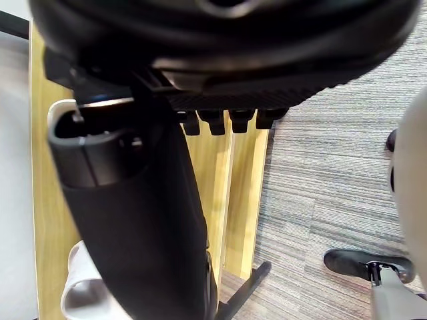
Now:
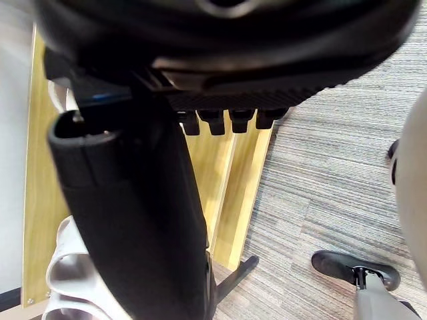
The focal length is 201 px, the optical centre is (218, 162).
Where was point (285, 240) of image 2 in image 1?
[295, 242]
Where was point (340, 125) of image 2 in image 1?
[335, 122]
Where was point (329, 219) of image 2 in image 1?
[337, 217]
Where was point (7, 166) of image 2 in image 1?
[14, 200]
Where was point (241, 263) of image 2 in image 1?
[254, 270]
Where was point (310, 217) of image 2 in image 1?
[317, 217]
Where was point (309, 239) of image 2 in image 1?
[319, 239]
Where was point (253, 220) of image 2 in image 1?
[260, 225]
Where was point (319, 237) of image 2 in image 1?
[329, 235]
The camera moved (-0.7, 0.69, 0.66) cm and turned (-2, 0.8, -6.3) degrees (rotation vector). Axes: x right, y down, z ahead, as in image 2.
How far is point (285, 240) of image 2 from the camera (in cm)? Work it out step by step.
Same point in image 1: (295, 242)
Lens distortion: small
Corrected for the turn = (295, 242) rotated by (2, -0.8, 6.3) degrees = (282, 241)
Shift in x = 282 - 285 = -3 px, too small to triangulate
Depth ~ 60.5 cm
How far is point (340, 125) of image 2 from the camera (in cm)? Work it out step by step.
Same point in image 1: (335, 122)
Lens distortion: small
Corrected for the turn = (335, 122) rotated by (2, -0.8, 6.3) degrees = (336, 128)
Shift in x = 336 - 340 = -4 px, too small to triangulate
Depth ~ 53.2 cm
